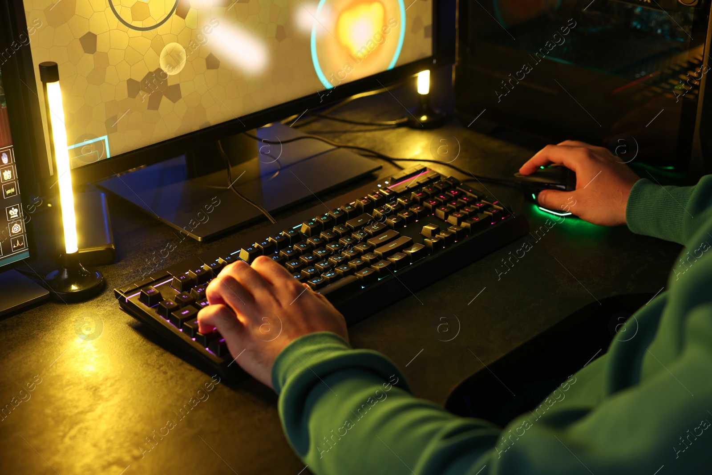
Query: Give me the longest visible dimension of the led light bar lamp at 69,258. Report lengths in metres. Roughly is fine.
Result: 0.23m
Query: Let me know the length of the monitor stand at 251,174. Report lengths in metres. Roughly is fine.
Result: 0.31m
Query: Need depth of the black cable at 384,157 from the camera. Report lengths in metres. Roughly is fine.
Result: 1.25m
